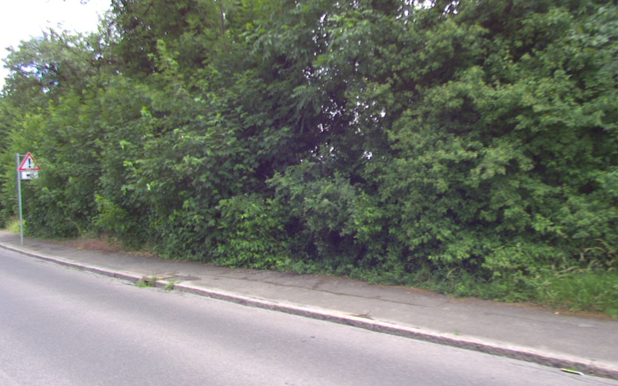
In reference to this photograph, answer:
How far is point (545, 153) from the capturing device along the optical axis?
695cm

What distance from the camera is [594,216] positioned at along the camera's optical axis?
5894 millimetres

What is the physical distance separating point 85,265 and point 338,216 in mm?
7258

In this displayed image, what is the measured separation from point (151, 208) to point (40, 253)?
4419 mm

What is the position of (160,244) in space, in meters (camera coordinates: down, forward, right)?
(1.44, 13.15, -4.25)

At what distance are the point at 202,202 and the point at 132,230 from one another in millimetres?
3810

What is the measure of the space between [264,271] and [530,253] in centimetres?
509

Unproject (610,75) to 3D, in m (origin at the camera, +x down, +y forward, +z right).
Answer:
(-1.59, 6.33, 4.21)

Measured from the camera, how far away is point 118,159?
42.8 feet

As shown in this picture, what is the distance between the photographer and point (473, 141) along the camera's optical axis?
703 centimetres

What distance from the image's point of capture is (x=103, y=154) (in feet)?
49.4

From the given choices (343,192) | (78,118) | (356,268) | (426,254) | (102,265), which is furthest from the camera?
(78,118)

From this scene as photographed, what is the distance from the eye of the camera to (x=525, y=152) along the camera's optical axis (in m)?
6.49

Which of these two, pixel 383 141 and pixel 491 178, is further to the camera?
pixel 383 141

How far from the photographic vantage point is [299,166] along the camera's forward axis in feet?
31.3

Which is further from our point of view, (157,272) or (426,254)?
(157,272)

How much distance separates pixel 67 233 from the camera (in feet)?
62.9

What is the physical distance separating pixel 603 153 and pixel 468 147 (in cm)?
181

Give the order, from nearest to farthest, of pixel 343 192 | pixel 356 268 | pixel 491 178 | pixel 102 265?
pixel 491 178 < pixel 343 192 < pixel 356 268 < pixel 102 265

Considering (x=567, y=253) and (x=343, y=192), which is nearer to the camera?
(x=567, y=253)

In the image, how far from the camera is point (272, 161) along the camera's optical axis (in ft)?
36.2

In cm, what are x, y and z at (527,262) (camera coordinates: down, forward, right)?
(98, 649, 315)

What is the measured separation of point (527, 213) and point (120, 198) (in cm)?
1144
